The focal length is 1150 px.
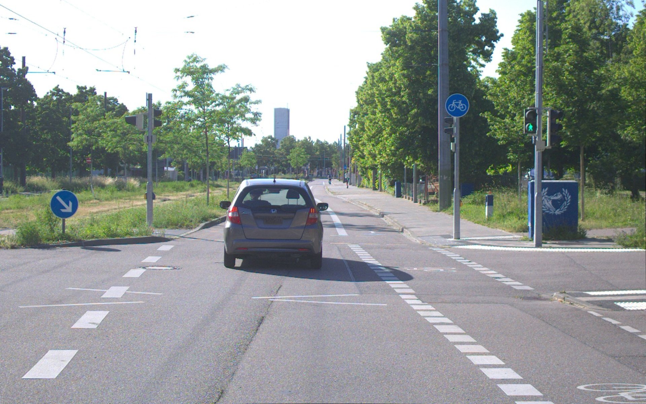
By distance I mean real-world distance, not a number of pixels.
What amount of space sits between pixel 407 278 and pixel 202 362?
9.28 m

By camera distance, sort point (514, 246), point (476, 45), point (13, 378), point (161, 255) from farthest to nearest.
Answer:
point (476, 45)
point (514, 246)
point (161, 255)
point (13, 378)

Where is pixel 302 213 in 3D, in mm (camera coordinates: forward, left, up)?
(18429, 290, -255)

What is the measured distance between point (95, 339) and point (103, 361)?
4.43 ft

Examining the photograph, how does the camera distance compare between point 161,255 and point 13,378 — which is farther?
point 161,255

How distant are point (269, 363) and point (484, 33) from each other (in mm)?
46547

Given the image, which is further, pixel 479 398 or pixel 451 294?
pixel 451 294

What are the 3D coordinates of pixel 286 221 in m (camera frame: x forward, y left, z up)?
(18.46, 0.54, -0.37)

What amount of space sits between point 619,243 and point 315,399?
1948 centimetres

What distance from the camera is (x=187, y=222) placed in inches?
1272

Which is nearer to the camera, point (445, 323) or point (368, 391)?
point (368, 391)

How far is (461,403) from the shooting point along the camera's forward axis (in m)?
7.90

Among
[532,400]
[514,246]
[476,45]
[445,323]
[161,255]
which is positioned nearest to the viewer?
[532,400]

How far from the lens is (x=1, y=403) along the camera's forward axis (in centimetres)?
786

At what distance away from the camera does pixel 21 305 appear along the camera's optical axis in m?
13.8

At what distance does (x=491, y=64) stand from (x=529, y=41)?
28.8 ft

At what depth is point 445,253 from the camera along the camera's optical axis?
25.2m

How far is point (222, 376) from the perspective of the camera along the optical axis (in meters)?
9.08

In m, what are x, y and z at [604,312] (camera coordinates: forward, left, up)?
(13.68, -3.37, -1.36)

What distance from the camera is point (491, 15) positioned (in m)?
56.0

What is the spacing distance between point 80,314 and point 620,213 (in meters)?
25.6

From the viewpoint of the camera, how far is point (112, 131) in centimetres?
7045

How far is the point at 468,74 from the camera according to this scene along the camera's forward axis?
5429 centimetres
